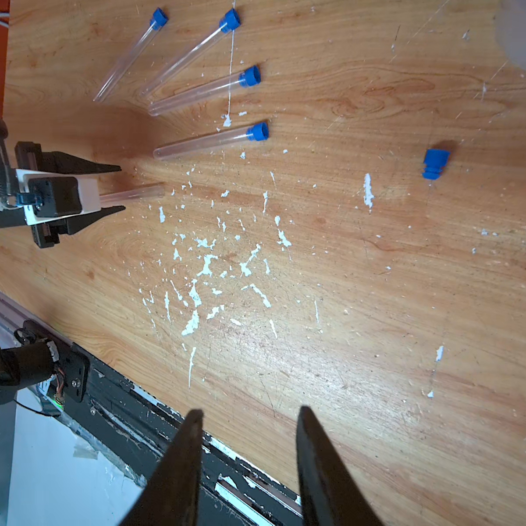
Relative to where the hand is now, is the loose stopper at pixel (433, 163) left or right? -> right
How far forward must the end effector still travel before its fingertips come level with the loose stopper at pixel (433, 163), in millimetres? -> approx. 175 millimetres
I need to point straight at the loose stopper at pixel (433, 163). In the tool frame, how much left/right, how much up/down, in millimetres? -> right 141 millimetres and up 46 millimetres
